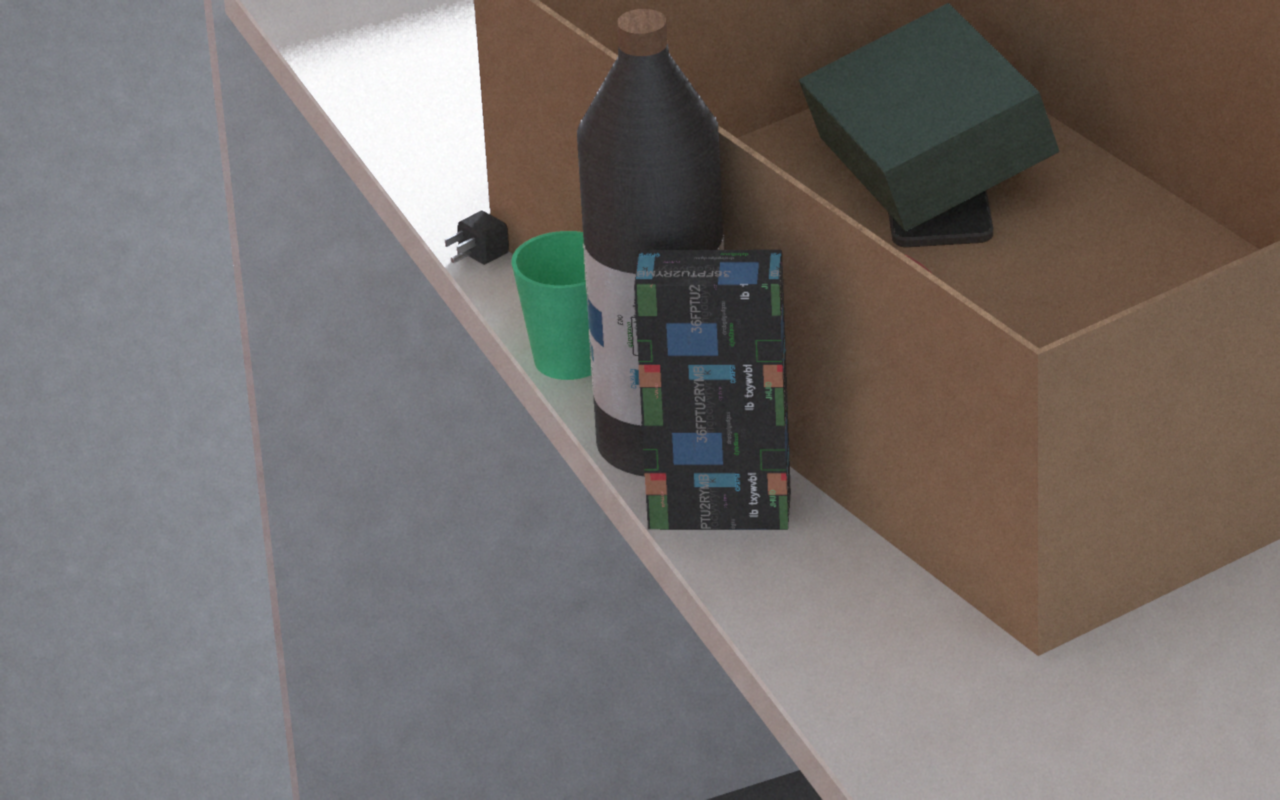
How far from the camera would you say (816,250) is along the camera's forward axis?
2999mm

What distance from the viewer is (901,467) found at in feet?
9.870

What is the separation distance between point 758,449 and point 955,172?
1.192ft

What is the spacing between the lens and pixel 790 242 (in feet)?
9.915

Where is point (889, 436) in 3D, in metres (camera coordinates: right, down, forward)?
(0.153, 0.022, 3.007)

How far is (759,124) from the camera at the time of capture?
3.462m

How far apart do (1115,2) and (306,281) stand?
2.625ft

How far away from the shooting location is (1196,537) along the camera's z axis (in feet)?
9.810

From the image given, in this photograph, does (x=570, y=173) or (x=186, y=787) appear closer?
(x=570, y=173)

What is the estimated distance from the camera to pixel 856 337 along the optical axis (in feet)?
9.831

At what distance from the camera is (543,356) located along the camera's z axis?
321.4cm

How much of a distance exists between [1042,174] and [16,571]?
155.7 centimetres

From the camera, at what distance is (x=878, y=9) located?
11.413 feet

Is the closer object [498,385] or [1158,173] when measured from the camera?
[1158,173]

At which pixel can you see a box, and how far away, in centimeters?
[929, 116], 332.9 centimeters

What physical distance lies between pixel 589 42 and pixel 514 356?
0.230 meters

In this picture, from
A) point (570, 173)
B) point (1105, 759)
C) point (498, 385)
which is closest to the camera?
point (1105, 759)

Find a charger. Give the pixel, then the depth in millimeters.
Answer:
[480, 238], 3325 millimeters

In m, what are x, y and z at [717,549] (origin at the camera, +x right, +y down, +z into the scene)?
(0.048, 0.093, 3.058)
